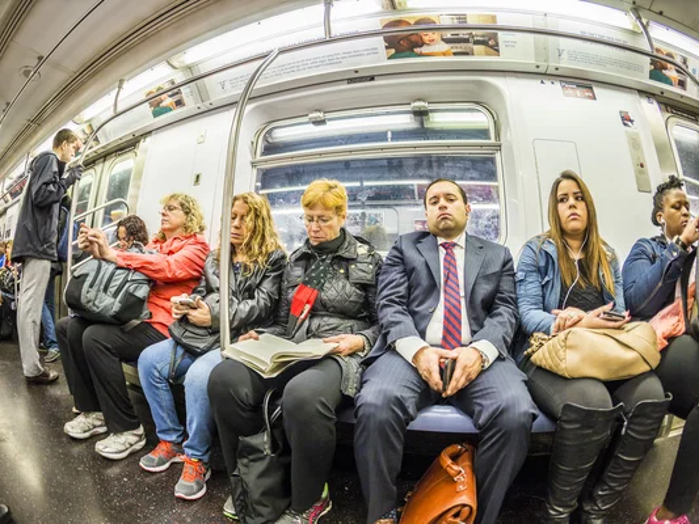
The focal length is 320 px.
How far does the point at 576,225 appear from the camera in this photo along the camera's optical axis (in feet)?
5.27

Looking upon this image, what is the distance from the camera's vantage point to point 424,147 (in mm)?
2367

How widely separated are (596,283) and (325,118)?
188 cm

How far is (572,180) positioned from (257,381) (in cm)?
178

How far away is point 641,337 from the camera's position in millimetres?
1204

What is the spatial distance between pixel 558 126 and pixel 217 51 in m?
2.09

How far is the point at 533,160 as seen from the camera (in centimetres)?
212

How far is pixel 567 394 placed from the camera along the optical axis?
116cm

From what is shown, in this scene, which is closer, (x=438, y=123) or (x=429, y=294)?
(x=429, y=294)

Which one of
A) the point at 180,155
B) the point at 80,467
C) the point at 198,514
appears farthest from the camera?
the point at 180,155

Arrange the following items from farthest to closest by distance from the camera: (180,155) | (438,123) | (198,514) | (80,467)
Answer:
(438,123) → (180,155) → (80,467) → (198,514)

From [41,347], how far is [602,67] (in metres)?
4.89

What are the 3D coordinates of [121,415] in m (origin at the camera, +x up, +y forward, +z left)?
(-0.81, 1.65, 1.20)

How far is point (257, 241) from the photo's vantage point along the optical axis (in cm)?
177

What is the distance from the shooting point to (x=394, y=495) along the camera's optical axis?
1.09m

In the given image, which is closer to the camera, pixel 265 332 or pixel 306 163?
pixel 265 332

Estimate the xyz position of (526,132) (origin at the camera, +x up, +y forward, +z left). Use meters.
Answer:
(0.86, 2.16, -1.17)

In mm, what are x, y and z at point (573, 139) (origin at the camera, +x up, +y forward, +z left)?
(769, 2049, -1404)

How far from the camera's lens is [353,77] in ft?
6.65

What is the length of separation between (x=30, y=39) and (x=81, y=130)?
0.56m

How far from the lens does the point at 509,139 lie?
7.34 ft

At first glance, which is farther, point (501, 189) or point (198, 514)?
point (501, 189)

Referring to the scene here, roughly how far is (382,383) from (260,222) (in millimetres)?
1103
